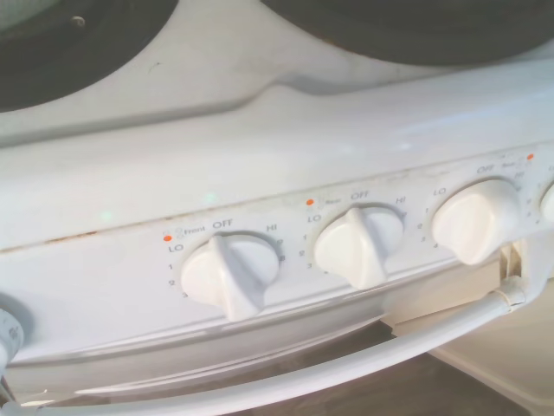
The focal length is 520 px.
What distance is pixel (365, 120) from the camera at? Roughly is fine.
Somewhere near 23 cm.

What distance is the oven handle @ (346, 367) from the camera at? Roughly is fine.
Somewhere near 34 cm.

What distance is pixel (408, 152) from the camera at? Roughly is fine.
Somewhere near 24 cm.

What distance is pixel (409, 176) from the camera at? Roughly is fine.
Somewhere near 26 cm.

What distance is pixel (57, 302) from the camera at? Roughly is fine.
Somewhere near 25 cm.

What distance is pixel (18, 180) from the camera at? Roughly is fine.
Somewhere near 20 cm.

